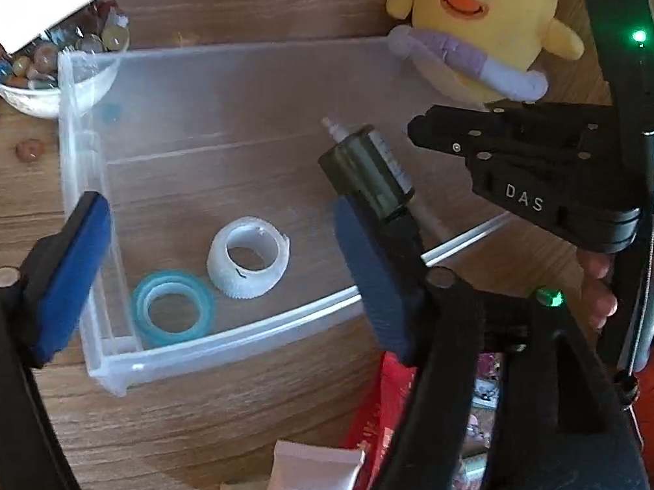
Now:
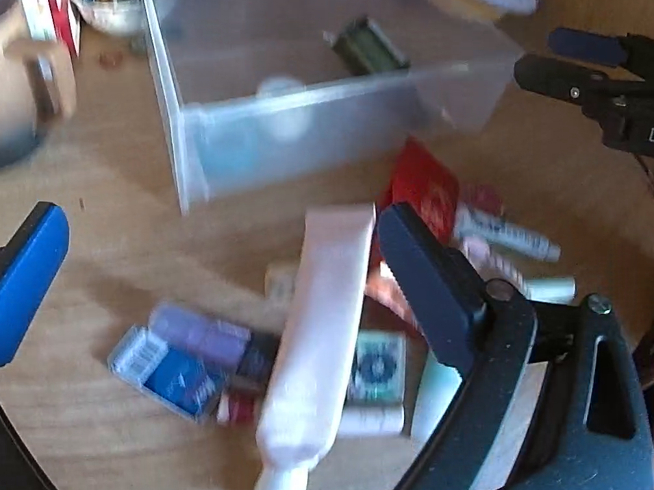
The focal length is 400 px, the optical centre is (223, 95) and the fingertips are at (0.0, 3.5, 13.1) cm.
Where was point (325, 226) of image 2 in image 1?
[298, 466]
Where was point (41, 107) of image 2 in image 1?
out of view
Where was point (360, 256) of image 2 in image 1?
out of view
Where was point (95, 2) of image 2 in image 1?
[6, 80]
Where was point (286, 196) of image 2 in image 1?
[246, 377]
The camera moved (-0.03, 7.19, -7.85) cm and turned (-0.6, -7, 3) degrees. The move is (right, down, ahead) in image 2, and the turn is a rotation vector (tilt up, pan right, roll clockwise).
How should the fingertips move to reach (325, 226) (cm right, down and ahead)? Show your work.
Same point in image 1: (298, 466)
Lens distortion: too large to triangulate
Depth by eye ≈ 17.0 cm
Right of the camera ≈ 4.6 cm
Down from the camera ≈ 5.9 cm
From the fingertips = (right, down, depth) - fingertips = (4.6, 5.9, 17.0) - (0.0, 3.5, 13.1) = (4.6, 2.4, 3.9) cm
Between the fingers? no
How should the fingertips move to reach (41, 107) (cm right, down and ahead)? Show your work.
Same point in image 1: out of view, so can't triangulate
Depth by eye ≈ 24.2 cm
Right of the camera ≈ -11.9 cm
Down from the camera ≈ 0.8 cm
From the fingertips = (right, down, depth) - fingertips = (-11.9, 0.8, 24.2) - (0.0, 3.5, 13.1) = (-11.9, -2.7, 11.1) cm
Between the fingers? no
